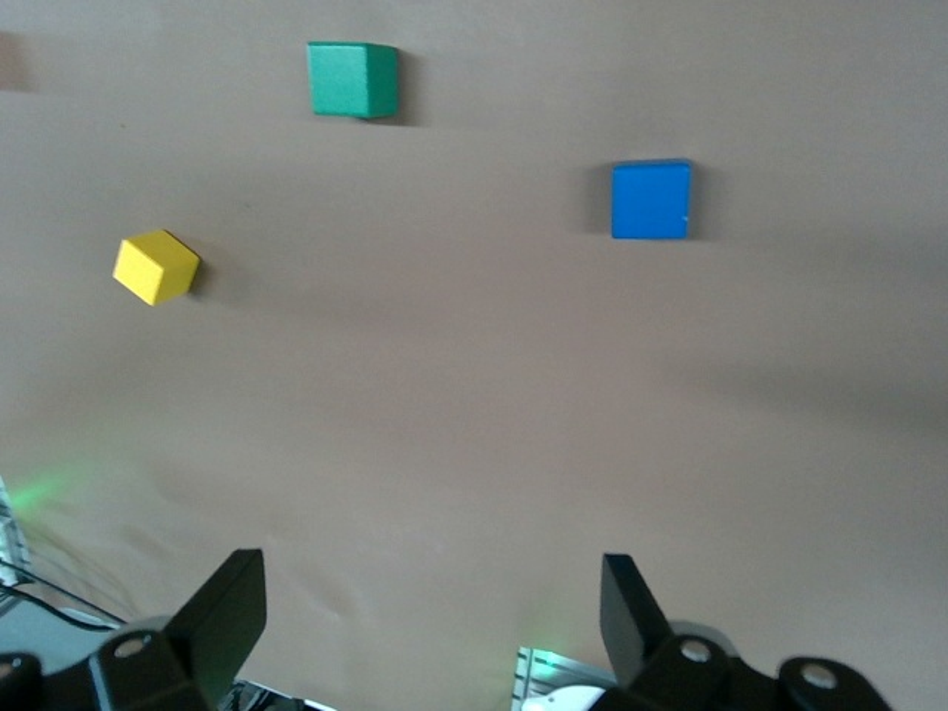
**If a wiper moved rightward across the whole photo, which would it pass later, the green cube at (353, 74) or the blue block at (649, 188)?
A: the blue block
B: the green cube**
A: the blue block

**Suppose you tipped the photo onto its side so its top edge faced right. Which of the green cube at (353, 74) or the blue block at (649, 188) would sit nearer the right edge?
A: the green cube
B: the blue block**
A: the green cube

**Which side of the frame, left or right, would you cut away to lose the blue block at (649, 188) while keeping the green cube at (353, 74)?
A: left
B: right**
B: right

